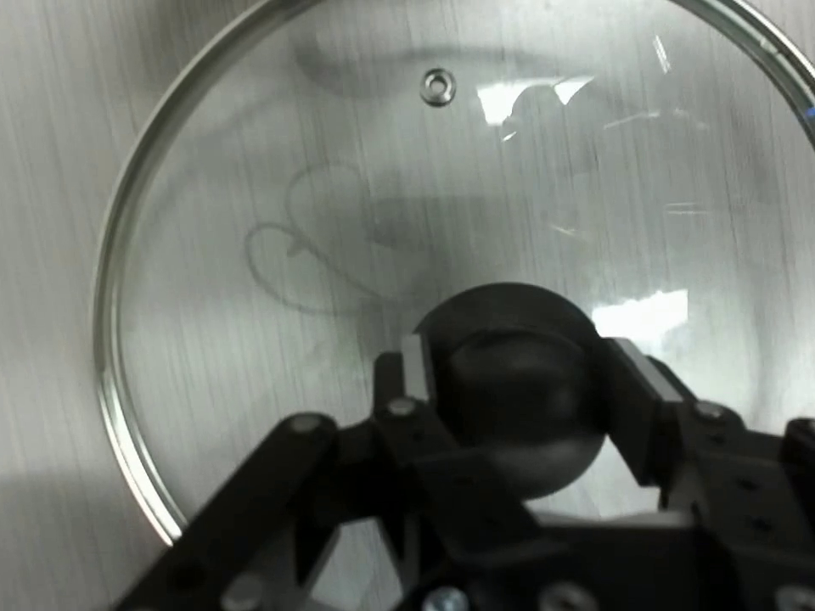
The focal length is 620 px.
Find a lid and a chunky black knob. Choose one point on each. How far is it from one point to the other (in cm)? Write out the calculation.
Lid: pixel (402, 151), depth ≈ 21.8 cm
Chunky black knob: pixel (512, 338), depth ≈ 15.5 cm
Offset in the image plane ≈ 6.8 cm
Depth offset = 21.8 - 15.5 = 6.3 cm
Straight-line distance = √(offset in the image plane² + depth offset²) = √(6.8² + 6.3²) = 9.3 cm
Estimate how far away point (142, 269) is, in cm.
22.5
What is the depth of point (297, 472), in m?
0.105
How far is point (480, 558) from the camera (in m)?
0.081
